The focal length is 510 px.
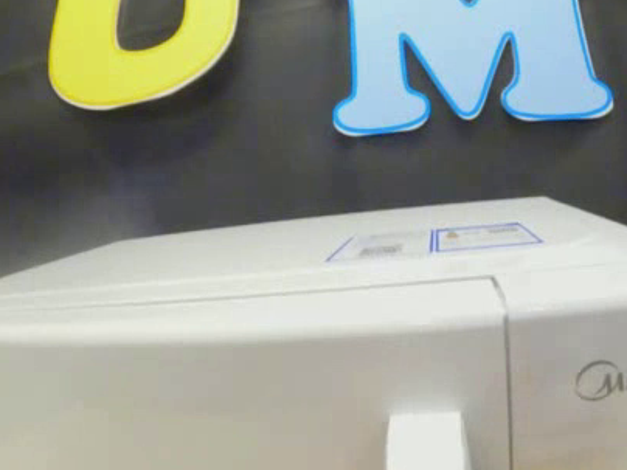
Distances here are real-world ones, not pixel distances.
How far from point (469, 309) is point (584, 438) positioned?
0.06 meters

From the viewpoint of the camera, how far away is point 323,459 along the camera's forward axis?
0.14 meters

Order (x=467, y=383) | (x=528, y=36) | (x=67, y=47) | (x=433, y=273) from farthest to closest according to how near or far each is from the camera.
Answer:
(x=67, y=47) > (x=528, y=36) > (x=433, y=273) > (x=467, y=383)

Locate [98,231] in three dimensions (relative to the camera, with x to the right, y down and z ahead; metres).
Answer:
(-0.317, -0.010, 0.673)

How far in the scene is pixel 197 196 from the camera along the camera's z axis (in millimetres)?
656

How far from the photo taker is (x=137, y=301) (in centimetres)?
17.2

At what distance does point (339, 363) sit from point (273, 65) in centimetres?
57.5

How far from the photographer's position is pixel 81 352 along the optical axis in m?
0.15

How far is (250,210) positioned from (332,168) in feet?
0.41

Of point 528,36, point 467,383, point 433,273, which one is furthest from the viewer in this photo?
point 528,36

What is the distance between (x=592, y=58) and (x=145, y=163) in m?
0.63

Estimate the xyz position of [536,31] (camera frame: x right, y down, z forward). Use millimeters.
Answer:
(275, -315, 554)

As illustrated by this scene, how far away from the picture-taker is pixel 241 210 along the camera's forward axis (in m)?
0.65

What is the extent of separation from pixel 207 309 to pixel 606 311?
119 millimetres

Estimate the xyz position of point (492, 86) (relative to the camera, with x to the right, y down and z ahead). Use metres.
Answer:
(0.218, -0.221, 0.574)

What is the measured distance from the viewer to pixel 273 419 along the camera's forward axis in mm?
138

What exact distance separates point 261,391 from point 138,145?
59.9 centimetres

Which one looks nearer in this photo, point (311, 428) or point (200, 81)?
point (311, 428)

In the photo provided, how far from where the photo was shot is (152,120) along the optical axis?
0.65m

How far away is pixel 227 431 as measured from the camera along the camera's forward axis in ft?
0.47

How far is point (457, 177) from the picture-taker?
1.966 ft

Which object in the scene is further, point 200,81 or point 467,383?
point 200,81

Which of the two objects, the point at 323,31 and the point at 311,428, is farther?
the point at 323,31
